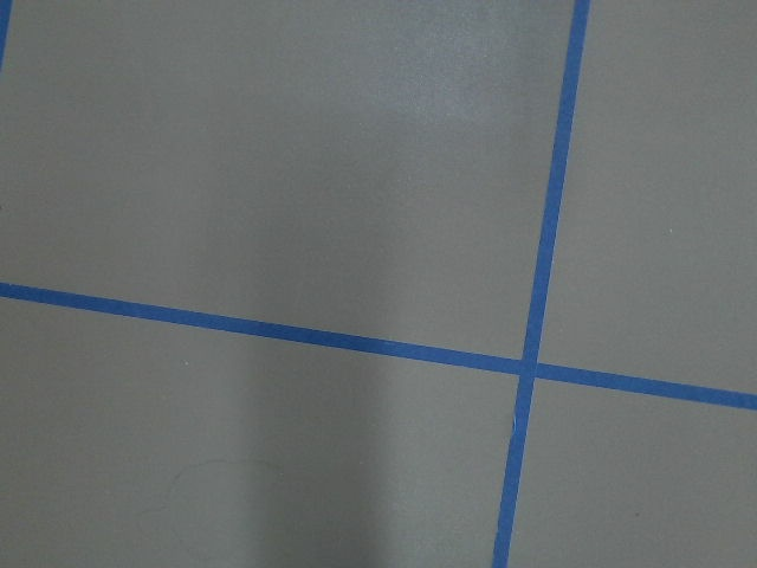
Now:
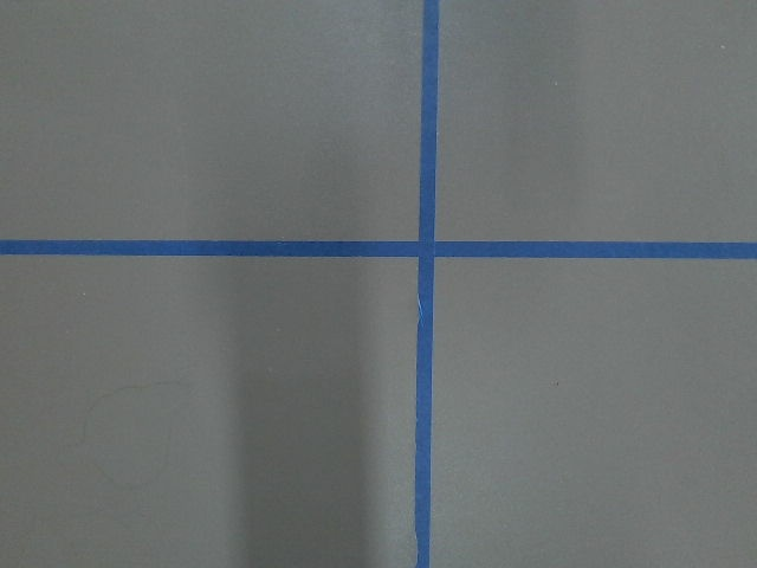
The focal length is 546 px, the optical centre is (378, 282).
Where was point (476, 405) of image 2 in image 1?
[556, 524]
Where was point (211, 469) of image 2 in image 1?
[289, 551]
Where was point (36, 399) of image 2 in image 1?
[124, 460]
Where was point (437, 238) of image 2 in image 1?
[540, 360]
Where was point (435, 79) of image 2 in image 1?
[558, 210]
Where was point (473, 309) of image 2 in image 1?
[566, 432]
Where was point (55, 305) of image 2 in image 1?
[156, 372]
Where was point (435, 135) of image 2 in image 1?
[551, 262]
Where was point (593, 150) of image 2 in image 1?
[698, 299]
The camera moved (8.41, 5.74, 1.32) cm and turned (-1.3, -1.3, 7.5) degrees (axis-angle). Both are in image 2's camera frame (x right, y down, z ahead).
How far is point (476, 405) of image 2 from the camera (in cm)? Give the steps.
Same point in image 1: (556, 524)
Lens distortion: small
With the camera's turn undone = (556, 524) rotated by (1.3, 1.3, -7.5) degrees = (597, 485)
Parallax in x = 597 - 476 = 121 px
Pixels from centre = 597 - 378 = 219 px
Depth = (focal length * move right - pixels from centre * move ahead) / parallax = (546 * 8.41 - 219 * 1.32) / 121 = (4591.86 - 289.08) / 121 = 4302.78 / 121 = 35.6 cm
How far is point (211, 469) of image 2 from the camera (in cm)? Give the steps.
Same point in image 1: (289, 551)
Lens distortion: small
With the camera's turn undone = (289, 551) rotated by (1.3, 1.3, -7.5) degrees = (337, 543)
Parallax in x = 337 - 211 = 126 px
Pixels from centre = 337 - 378 = -41 px
Depth = (focal length * move right - pixels from centre * move ahead) / parallax = (546 * 8.41 - (-41) * 1.32) / 126 = (4591.86 - (-54.12)) / 126 = 4645.98 / 126 = 36.9 cm
